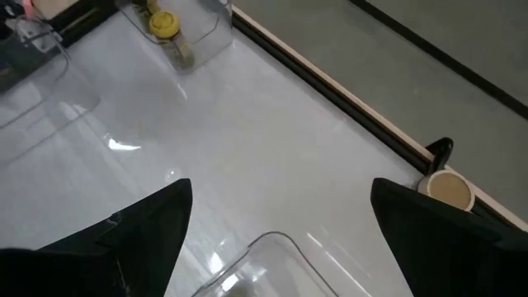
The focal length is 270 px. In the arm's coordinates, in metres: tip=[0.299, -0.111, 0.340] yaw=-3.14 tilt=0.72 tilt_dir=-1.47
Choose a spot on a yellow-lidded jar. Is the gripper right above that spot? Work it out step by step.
Yellow-lidded jar: at (163, 23)
Going straight down, the gripper lands at: (286, 235)
Gap right in the picture ≈ -0.194 m
Gap up in the picture ≈ 0.329 m
Picture right, in the arm's axes = (cos(yaw), sin(yaw)) = (cos(-3.14), sin(-3.14)) = (-1.000, -0.002)
Picture up, in the arm's axes = (-sin(yaw), cos(yaw)) = (0.002, -1.000)
Move = gap right × picture right + gap up × picture up = -0.194 × (-1.000, -0.002) + 0.329 × (0.002, -1.000) = (0.195, -0.329) m
New position = tip + move = (0.299, -0.111) + (0.195, -0.329) = (0.494, -0.440) m
Distance to move = √(0.195² + (-0.329)²) = 0.382 m
Lined up (within 0.02 m)? 0.382 ≥ 0.02, so no
